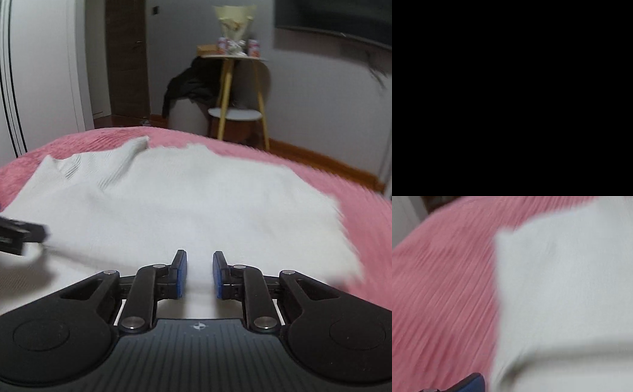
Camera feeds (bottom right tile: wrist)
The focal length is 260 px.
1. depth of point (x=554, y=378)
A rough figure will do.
approximately 18 centimeters
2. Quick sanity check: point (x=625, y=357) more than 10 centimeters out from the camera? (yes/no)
yes
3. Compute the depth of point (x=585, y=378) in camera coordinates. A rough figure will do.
approximately 17 centimeters
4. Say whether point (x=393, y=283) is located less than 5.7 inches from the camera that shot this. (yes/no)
no
